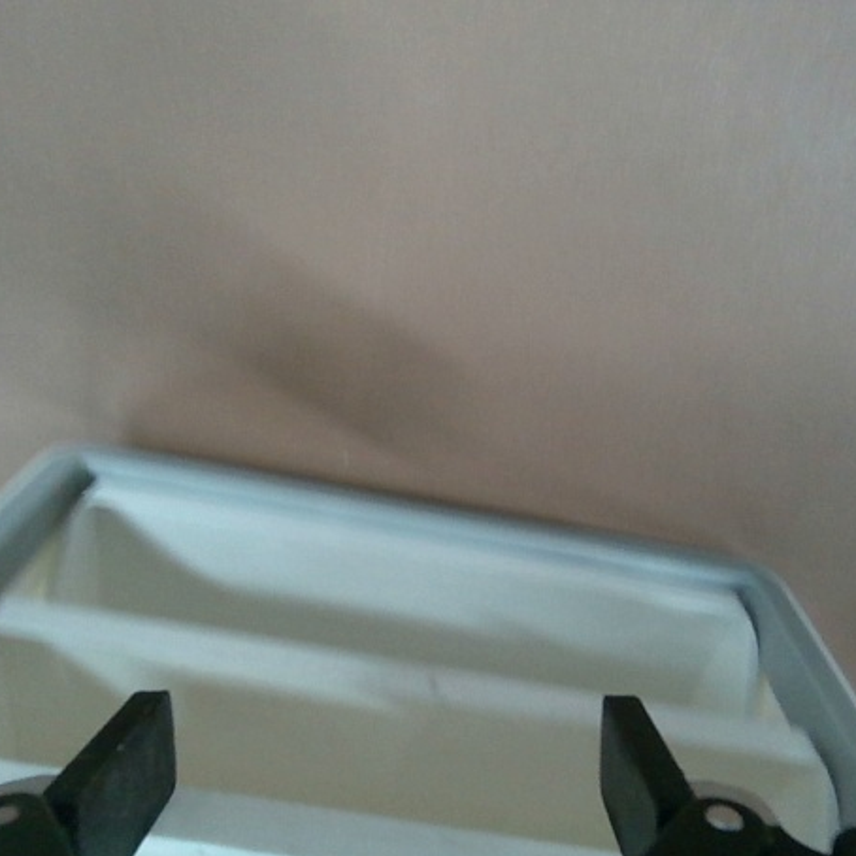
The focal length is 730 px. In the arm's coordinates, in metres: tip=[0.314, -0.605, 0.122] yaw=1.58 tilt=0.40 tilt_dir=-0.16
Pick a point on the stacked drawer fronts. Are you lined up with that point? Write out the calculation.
Stacked drawer fronts: pixel (389, 687)
Where the gripper would land: (428, 463)
Gap right in the picture ≈ -0.005 m
Gap up in the picture ≈ -0.024 m
Picture right, in the arm's axes = (cos(yaw), sin(yaw)) = (cos(1.58), sin(1.58)) = (-0.009, 1.000)
Picture up, in the arm's axes = (-sin(yaw), cos(yaw)) = (-1.000, -0.009)
Move = gap right · picture right + gap up · picture up = -0.005 · (-0.009, 1.000) + (-0.024) · (-1.000, -0.009) = (0.024, -0.005) m
Goal = tip + move = (0.314, -0.605) + (0.024, -0.005) = (0.338, -0.610) m
Distance to move = √(0.024² + (-0.005)²) = 0.025 m
Lined up (within 0.02 m)? 0.025 ≥ 0.02, so no
